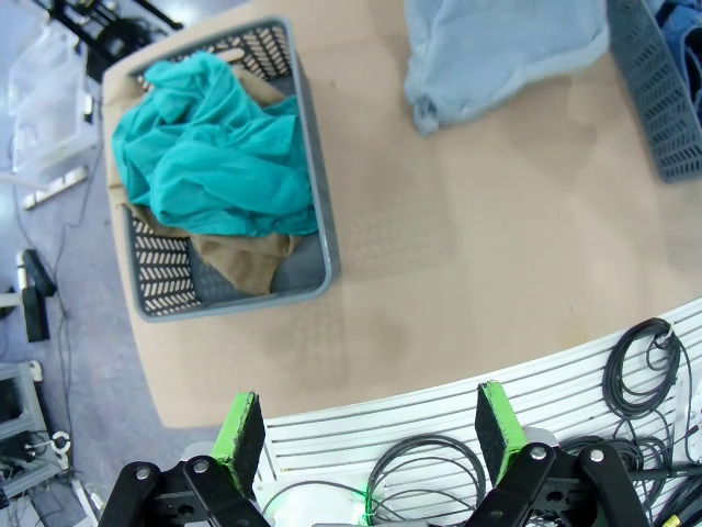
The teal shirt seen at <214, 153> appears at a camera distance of thirty-three centimetres.
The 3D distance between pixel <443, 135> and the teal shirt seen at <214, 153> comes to twenty-eight centimetres.
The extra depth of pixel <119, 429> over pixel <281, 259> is one hundred two centimetres.
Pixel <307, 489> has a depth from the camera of sixty-four centimetres.
